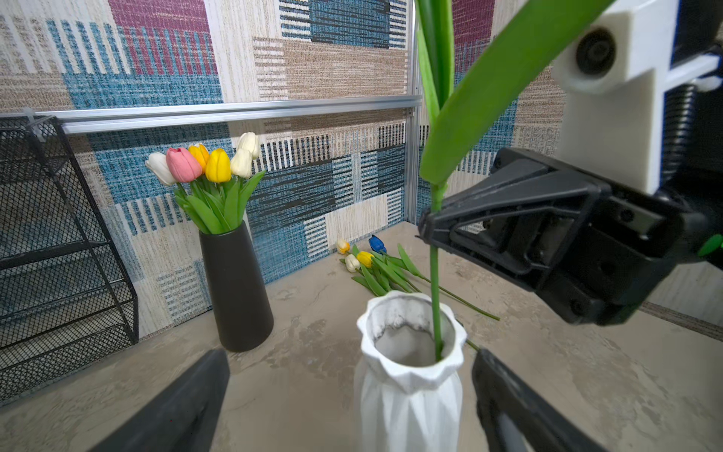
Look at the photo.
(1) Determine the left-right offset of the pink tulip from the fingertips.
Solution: left: 21.0 cm
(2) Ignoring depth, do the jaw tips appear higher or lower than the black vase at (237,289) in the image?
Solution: lower
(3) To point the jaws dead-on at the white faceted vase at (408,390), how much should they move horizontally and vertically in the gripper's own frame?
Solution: right: 3.7 cm, then down: 6.6 cm
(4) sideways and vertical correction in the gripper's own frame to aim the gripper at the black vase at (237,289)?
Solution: left: 17.6 cm, then down: 19.6 cm
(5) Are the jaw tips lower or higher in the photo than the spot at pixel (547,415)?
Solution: higher
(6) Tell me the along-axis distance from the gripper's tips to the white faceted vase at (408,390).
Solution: approximately 3.0 cm
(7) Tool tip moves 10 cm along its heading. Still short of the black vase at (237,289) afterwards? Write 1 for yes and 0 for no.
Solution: 1
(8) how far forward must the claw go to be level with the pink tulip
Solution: approximately 26.8 cm
